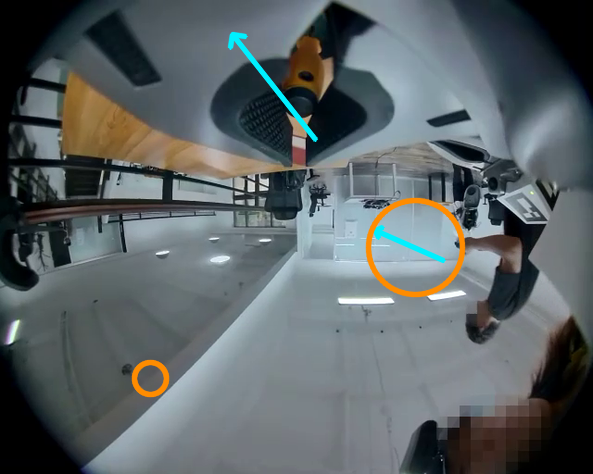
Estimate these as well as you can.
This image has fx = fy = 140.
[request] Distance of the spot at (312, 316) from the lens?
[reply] 3.26 meters
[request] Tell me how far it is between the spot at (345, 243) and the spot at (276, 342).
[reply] 2.89 meters
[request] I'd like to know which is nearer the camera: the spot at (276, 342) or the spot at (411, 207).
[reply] the spot at (276, 342)
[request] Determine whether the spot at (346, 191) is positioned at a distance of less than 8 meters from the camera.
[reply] yes
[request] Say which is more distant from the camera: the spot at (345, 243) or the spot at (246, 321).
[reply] the spot at (345, 243)
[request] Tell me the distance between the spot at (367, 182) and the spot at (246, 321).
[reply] 3.89 meters
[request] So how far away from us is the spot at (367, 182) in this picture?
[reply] 3.32 meters
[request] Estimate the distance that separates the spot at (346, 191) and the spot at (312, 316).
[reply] 3.38 meters
